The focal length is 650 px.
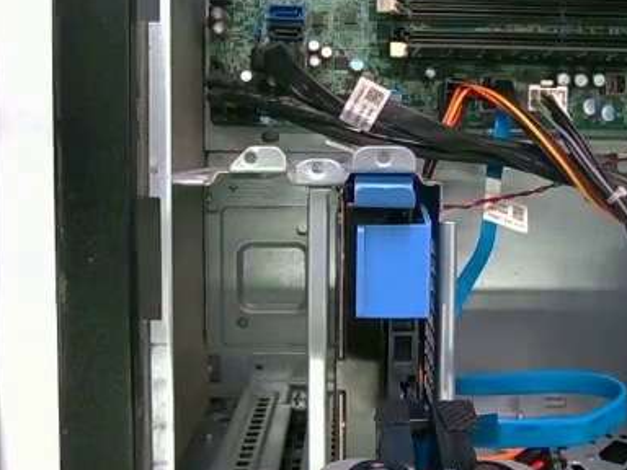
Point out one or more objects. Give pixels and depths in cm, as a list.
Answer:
- disk [392,273]: 18.1 cm

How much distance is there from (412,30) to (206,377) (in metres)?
0.196

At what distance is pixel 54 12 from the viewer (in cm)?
16.0

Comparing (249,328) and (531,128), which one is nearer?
(531,128)

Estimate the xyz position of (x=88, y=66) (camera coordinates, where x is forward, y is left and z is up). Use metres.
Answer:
(0.161, 0.055, 0.041)

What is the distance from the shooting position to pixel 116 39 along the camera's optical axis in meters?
0.160

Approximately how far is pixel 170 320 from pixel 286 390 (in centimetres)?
17.1

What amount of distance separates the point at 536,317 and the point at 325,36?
0.184 meters

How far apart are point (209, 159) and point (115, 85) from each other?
0.543 feet

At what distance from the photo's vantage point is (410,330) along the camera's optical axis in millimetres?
188

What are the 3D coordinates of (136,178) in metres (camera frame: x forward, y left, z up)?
(0.167, 0.044, 0.014)

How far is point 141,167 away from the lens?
0.168 meters

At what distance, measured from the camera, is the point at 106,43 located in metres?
0.160

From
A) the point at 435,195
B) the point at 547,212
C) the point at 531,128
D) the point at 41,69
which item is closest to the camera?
the point at 41,69

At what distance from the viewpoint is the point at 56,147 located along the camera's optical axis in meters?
0.164

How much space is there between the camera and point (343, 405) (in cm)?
19.2

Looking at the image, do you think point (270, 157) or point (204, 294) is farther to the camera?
point (204, 294)

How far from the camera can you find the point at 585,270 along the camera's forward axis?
0.337 metres
